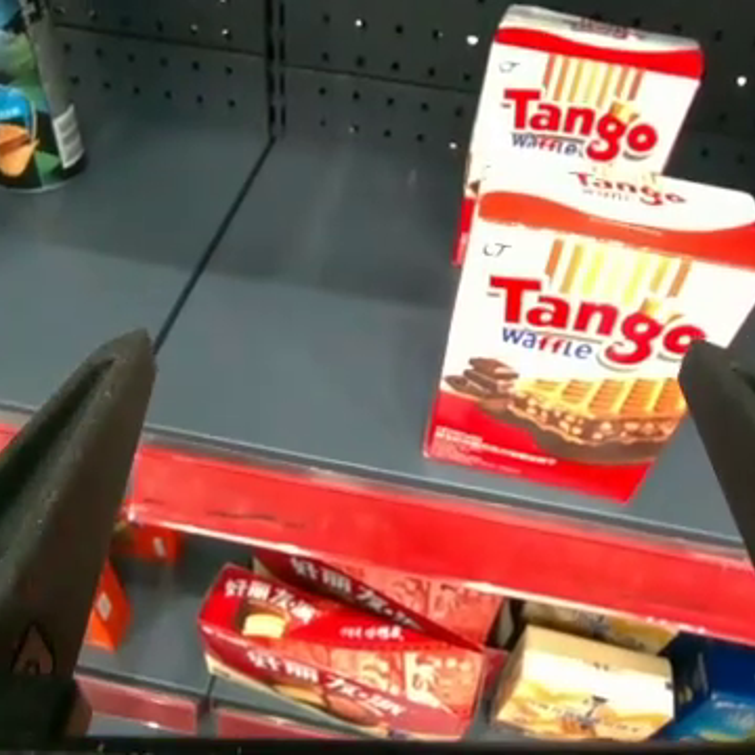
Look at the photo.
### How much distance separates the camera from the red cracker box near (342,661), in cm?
I'd say 58.6 cm.

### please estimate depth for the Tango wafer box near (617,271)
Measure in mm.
The Tango wafer box near (617,271) sits about 234 mm away.

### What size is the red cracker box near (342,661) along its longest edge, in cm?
About 24.7 cm, I think.

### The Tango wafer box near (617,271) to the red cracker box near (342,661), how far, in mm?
It's about 462 mm.

